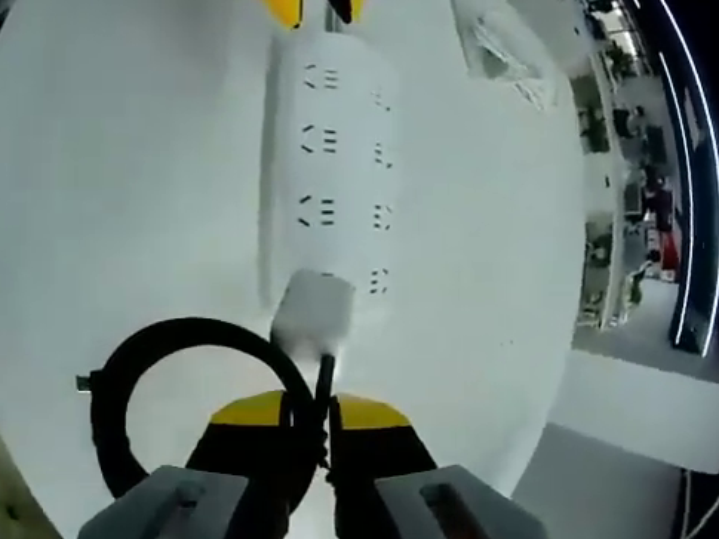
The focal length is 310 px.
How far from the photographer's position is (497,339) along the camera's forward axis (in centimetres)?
45.6

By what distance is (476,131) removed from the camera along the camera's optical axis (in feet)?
1.15

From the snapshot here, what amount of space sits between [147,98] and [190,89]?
0.03 m

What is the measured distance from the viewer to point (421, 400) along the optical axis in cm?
34.5

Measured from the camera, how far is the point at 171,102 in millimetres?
146

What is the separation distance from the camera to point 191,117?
0.16 metres

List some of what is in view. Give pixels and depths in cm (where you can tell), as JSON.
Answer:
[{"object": "white charger", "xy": [316, 308], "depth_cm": 15.0}, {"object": "coiled cable", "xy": [134, 375]}]

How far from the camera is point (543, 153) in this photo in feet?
1.72

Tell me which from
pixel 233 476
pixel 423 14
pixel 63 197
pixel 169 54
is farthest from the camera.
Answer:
pixel 423 14

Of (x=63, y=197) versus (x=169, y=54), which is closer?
(x=63, y=197)

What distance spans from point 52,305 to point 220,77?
179 millimetres

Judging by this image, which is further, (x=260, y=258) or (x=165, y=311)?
(x=260, y=258)

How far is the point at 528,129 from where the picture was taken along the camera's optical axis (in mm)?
468

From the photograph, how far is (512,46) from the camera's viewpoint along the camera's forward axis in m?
0.34

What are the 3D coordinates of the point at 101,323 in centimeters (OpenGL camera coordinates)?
(-14.9, -3.4, -13.6)

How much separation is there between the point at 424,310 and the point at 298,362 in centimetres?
20.1

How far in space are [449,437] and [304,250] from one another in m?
0.39

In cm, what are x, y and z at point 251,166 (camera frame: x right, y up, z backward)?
(-6.9, 6.7, -18.7)
